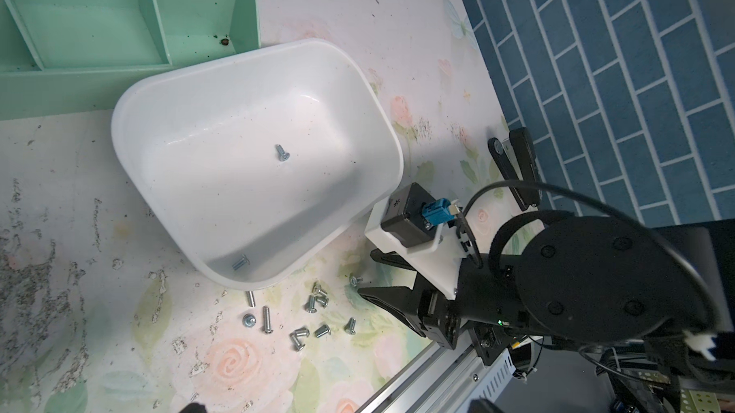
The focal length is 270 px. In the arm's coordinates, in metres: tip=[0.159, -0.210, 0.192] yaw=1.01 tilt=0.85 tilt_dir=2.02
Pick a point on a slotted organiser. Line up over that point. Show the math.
Slotted organiser: pixel (53, 50)
Where the gripper would land: (234, 346)
Gap right in the picture ≈ -0.145 m
Gap up in the picture ≈ 0.201 m
Picture right, in the arm's axes = (cos(yaw), sin(yaw)) = (cos(1.01), sin(1.01)) = (0.532, 0.847)
Picture up, in the arm's axes = (-sin(yaw), cos(yaw)) = (-0.847, 0.532)
Move = gap right · picture right + gap up · picture up = -0.145 · (0.532, 0.847) + 0.201 · (-0.847, 0.532) = (-0.247, -0.016) m
Goal = tip + move = (0.159, -0.210) + (-0.247, -0.016) = (-0.088, -0.226) m
Distance to move = √((-0.247)² + (-0.016)²) = 0.248 m
Lined up before moving (within 0.02 m)? 0.248 ≥ 0.02, so no
